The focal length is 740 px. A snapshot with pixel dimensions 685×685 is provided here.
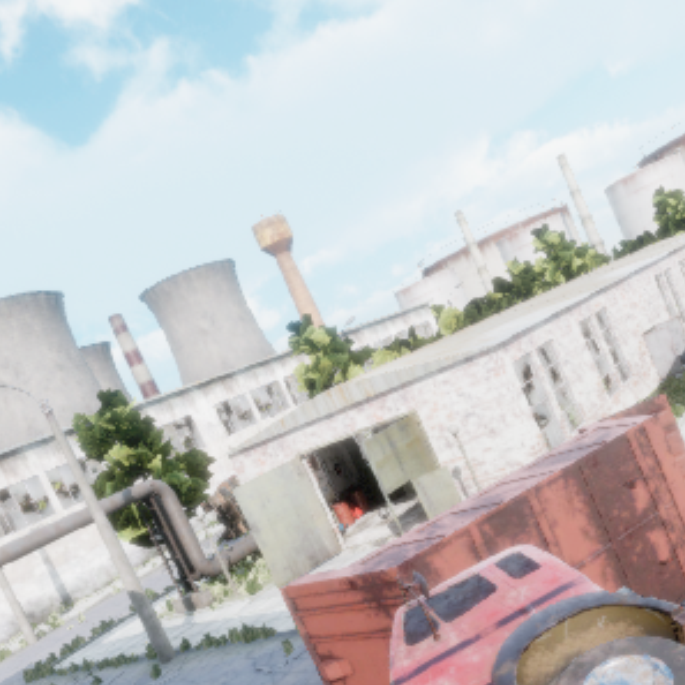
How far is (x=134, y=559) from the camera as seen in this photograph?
48245mm

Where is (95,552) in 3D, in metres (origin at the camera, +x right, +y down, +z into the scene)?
(-15.03, 13.26, 46.66)

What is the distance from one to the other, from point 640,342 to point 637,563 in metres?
21.9

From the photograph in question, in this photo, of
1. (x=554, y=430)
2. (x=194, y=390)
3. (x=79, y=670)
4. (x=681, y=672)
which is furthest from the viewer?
(x=194, y=390)

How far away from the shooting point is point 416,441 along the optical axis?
2338 cm

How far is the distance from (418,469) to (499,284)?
43.9 meters

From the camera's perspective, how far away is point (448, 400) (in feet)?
74.9

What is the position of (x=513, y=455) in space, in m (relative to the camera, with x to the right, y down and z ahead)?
(5.28, 3.53, 21.89)

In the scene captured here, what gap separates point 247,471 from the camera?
94.9ft

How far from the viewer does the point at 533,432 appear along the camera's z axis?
21.7 m

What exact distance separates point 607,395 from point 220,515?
78.7ft

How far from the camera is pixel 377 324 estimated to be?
76.3m

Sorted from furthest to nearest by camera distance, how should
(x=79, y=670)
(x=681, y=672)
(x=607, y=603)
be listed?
(x=79, y=670)
(x=607, y=603)
(x=681, y=672)

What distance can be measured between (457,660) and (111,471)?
26146 mm

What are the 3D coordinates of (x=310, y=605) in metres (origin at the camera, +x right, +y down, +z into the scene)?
(-0.49, 4.33, 11.79)

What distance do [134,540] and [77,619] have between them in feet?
32.5

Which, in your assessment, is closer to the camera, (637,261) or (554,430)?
(554,430)

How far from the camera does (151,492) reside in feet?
93.7

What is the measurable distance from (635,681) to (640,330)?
29.0m

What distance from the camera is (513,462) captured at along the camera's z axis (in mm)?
21945

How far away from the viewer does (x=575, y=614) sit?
21.4ft

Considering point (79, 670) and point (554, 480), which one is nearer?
point (554, 480)

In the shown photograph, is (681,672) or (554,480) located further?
(554,480)
